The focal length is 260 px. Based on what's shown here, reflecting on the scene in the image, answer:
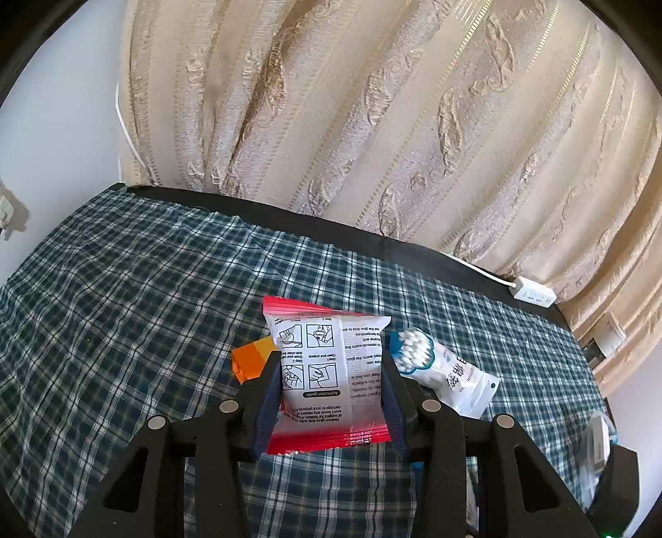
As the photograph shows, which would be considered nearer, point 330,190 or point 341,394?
point 341,394

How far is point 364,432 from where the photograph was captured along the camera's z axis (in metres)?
0.101

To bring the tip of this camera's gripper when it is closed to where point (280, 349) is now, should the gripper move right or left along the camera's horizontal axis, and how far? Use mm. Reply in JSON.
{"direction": "left", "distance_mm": 23}

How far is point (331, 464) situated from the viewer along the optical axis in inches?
6.62

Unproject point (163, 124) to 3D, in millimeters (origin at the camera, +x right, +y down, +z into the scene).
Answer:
(-269, -262, 272)

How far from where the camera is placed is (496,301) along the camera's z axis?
1.402ft

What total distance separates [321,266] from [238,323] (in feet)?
0.481

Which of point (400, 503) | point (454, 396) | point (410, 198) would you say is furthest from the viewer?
point (410, 198)

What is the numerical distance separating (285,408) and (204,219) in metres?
0.343

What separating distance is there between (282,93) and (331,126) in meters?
0.088

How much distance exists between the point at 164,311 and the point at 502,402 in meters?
0.410

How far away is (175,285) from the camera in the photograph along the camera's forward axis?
247 millimetres

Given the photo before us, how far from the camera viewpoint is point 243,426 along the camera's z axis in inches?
2.70

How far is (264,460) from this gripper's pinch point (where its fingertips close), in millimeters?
109

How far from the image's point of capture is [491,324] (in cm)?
36.8

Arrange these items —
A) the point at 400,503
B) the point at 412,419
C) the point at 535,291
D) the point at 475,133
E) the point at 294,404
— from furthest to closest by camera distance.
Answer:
1. the point at 535,291
2. the point at 475,133
3. the point at 400,503
4. the point at 294,404
5. the point at 412,419

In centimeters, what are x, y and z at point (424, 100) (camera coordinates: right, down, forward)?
(13.2, -27.4, 27.5)

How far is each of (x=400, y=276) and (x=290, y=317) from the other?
28.8cm

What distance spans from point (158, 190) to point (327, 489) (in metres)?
0.511

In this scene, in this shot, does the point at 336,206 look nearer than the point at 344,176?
No

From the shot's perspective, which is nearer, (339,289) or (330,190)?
(339,289)

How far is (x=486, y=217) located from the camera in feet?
1.289

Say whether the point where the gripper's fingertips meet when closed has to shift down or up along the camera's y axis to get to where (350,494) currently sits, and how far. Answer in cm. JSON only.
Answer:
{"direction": "down", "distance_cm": 12.3}

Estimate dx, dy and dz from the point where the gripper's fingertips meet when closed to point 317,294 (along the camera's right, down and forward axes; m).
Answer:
(-0.019, -0.031, 0.173)

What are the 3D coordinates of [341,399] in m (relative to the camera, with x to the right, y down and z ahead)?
(0.004, 0.046, 0.102)

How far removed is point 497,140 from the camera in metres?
0.289

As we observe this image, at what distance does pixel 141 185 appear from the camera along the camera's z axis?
1.194 feet
